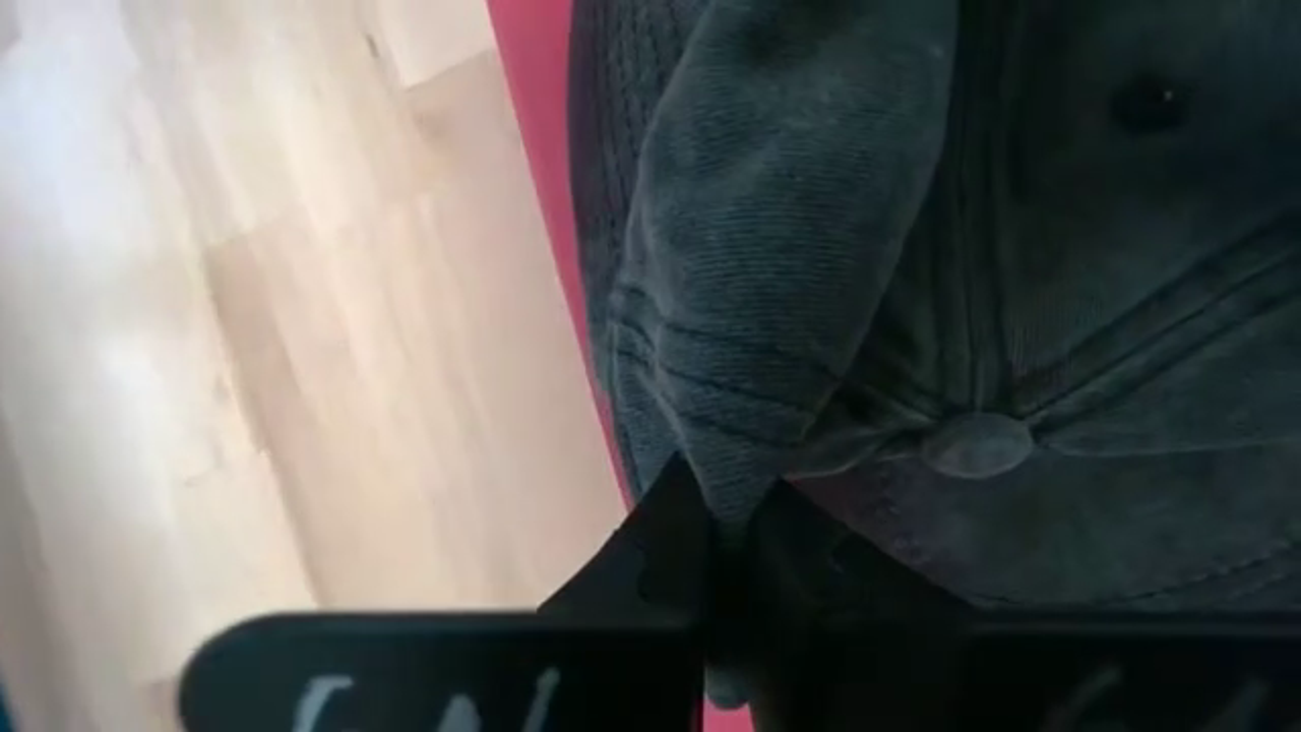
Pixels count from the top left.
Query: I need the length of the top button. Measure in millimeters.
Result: Roughly 24 mm at its longest.
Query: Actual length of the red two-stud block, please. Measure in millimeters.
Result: I can't tell, because I don't see any red two-stud block.
